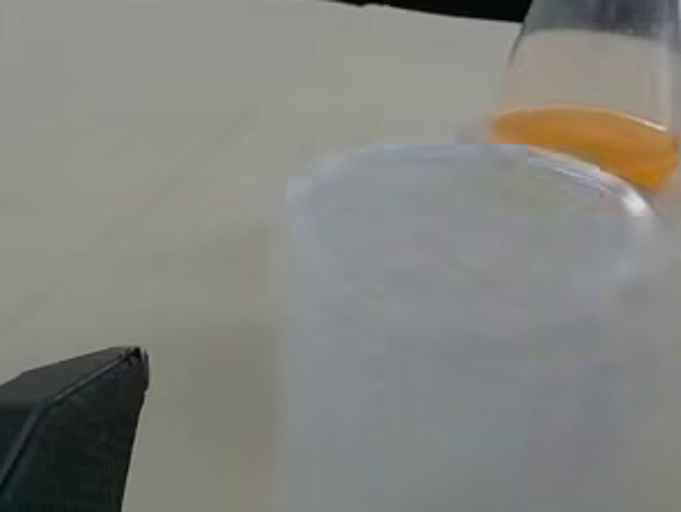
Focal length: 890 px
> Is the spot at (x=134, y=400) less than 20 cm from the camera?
yes
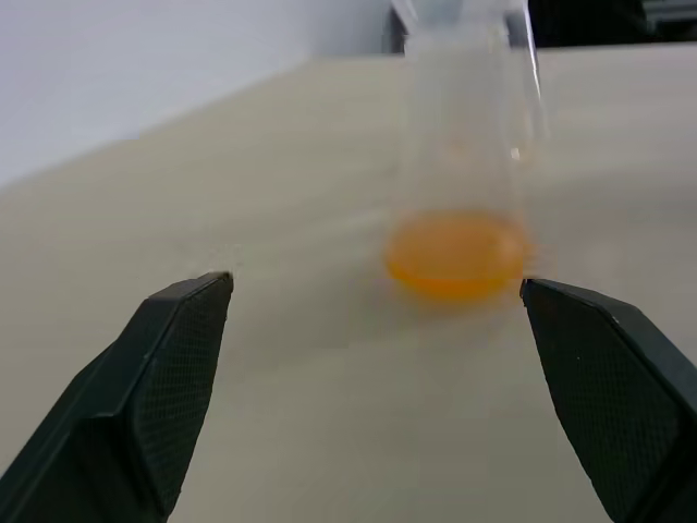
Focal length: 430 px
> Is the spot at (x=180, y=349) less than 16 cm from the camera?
yes
